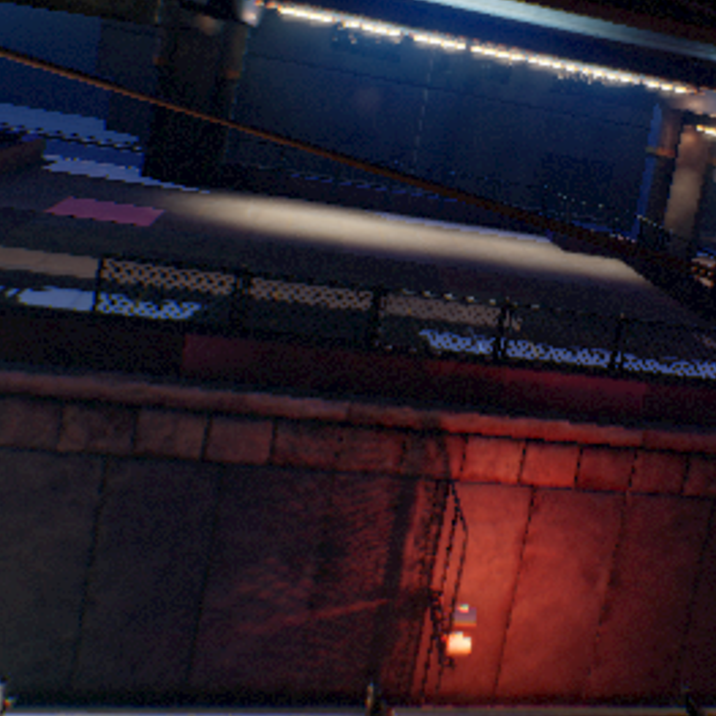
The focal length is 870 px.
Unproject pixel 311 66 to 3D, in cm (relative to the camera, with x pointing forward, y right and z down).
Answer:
(4630, -245, -1576)

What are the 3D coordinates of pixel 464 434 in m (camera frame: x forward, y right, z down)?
(17.76, 2.20, 1.39)

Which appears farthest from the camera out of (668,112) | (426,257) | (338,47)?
(338,47)

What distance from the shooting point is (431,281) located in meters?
27.3

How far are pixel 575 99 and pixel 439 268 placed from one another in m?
23.5

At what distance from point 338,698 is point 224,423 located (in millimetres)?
6193

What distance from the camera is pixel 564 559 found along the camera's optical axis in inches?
742

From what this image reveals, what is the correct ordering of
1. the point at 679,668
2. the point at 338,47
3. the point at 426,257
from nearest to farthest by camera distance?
the point at 679,668 → the point at 426,257 → the point at 338,47

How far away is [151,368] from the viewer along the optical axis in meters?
17.2

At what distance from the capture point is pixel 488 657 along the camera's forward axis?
19.5 m

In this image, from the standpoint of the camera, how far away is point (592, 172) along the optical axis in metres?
52.1

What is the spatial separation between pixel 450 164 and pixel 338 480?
118 ft

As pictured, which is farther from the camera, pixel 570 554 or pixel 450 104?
pixel 450 104

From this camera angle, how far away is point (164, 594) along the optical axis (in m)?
18.5

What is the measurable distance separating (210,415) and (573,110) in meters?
36.8

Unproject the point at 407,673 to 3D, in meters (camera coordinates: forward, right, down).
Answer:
(19.43, 1.24, 6.08)

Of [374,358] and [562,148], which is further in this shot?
[562,148]

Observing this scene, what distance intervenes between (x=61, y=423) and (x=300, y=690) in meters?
7.03

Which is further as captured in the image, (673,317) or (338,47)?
(338,47)

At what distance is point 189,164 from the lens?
3683 centimetres

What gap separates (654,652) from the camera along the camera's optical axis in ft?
64.7

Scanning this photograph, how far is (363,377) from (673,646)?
924 cm

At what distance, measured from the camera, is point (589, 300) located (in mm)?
27934
